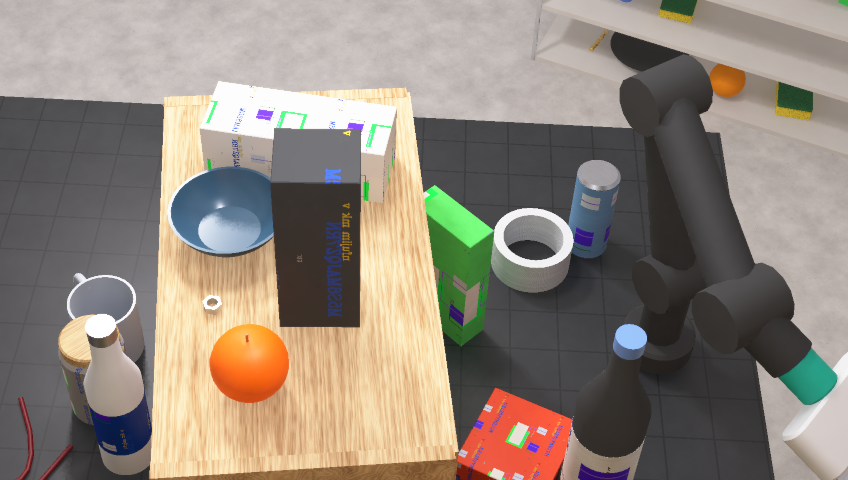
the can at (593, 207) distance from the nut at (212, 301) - 0.57 m.
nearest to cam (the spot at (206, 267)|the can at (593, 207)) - The spot at (206, 267).
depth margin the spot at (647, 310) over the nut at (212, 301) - 0.30 m.
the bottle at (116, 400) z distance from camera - 1.42 m.
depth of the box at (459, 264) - 1.56 m.
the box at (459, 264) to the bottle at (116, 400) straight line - 0.41 m.
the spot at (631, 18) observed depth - 2.86 m.
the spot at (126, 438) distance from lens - 1.47 m.
